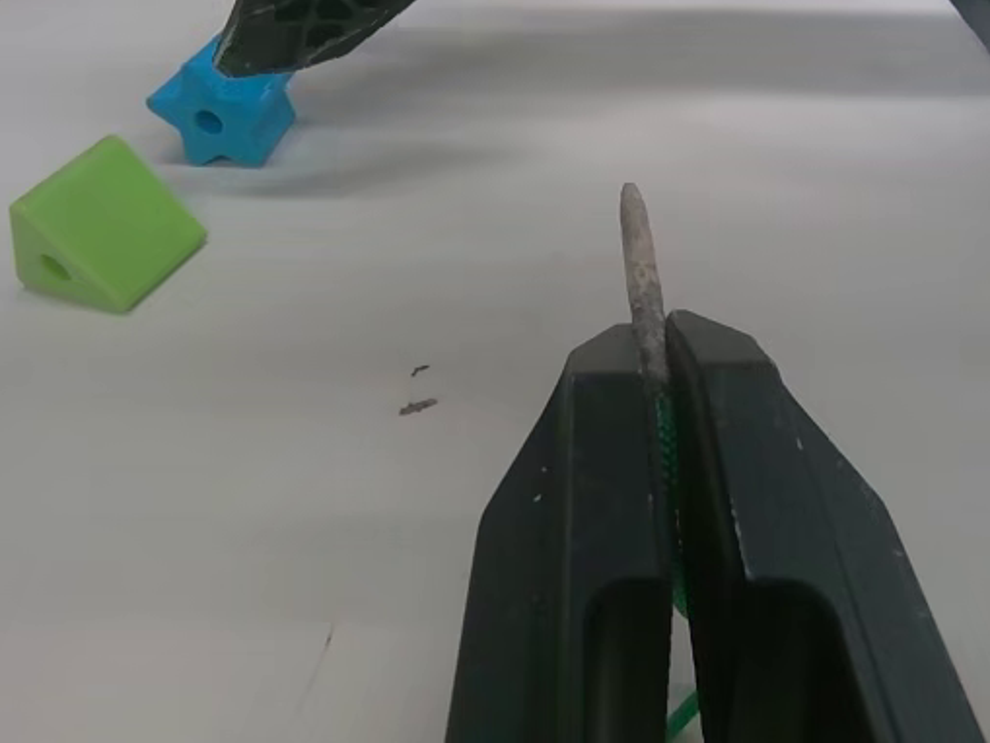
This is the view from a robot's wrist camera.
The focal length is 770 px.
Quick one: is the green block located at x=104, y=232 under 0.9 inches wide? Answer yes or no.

No.

